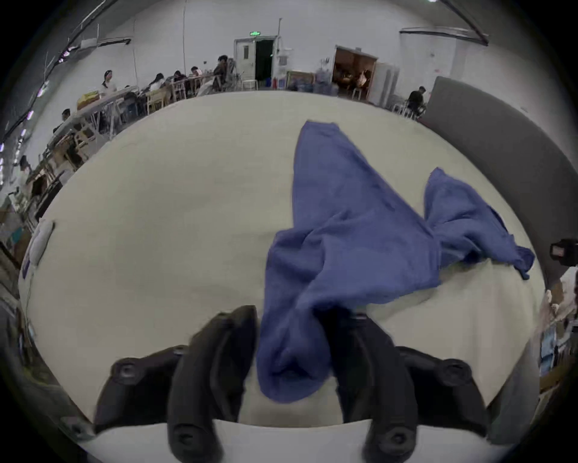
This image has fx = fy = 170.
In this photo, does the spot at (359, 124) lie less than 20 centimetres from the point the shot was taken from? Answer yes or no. No
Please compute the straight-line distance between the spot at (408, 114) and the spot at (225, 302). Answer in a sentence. It comes to 622.8 centimetres.
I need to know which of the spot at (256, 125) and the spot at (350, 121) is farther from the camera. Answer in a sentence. The spot at (350, 121) is further.
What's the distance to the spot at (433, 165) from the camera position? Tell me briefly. Maybe 30.6 centimetres.
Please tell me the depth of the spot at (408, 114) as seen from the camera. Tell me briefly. 359.2 centimetres.
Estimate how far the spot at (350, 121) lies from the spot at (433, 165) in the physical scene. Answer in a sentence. The distance is about 24.9 centimetres.
